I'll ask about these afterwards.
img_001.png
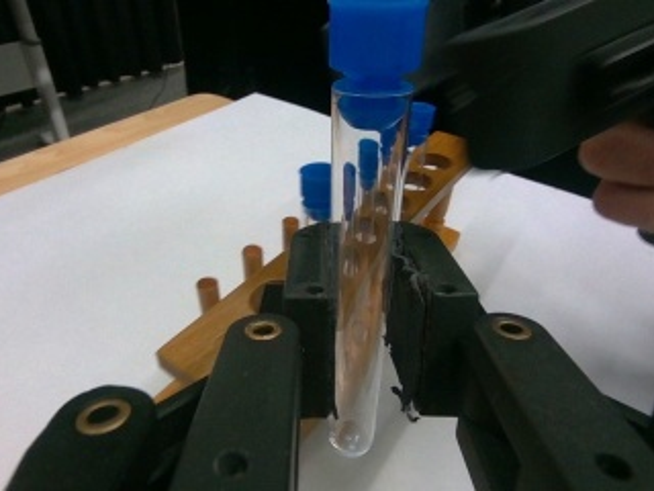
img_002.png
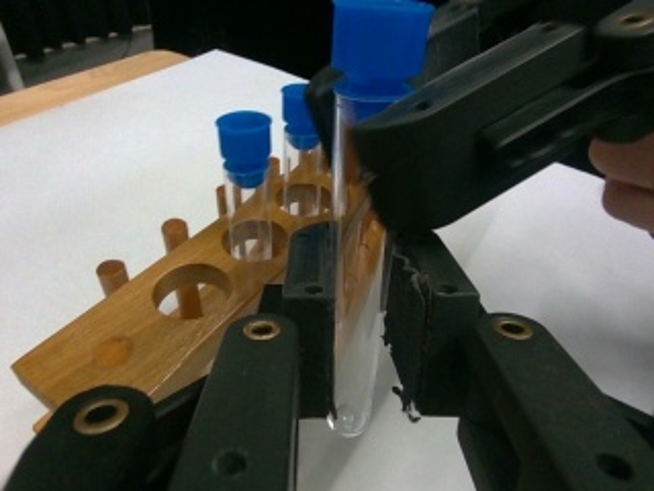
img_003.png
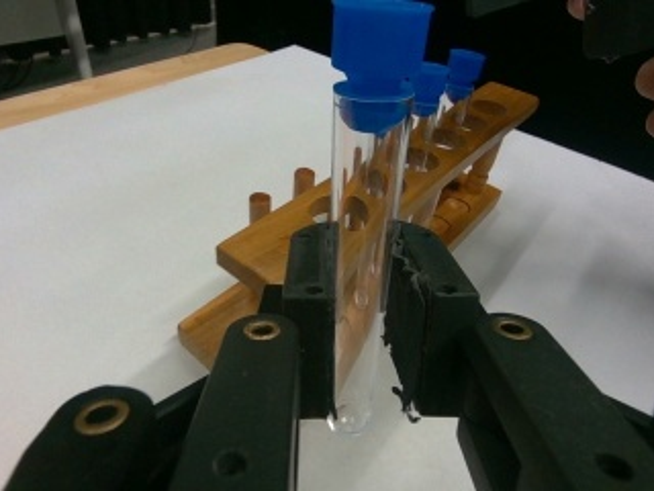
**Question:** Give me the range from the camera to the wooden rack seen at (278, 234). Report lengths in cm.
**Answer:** 15.8 cm

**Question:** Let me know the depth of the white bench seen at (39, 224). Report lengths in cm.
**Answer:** 27.0 cm

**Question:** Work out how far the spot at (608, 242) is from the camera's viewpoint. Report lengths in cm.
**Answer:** 32.5 cm

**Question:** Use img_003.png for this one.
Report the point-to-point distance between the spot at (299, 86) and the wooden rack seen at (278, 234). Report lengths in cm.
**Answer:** 35.4 cm

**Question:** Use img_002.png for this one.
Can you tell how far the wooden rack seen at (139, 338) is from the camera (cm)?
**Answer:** 11.8 cm

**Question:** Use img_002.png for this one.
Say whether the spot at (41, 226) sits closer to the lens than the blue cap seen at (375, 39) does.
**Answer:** no

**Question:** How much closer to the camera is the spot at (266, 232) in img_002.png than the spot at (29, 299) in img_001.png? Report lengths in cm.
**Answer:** 12.5 cm

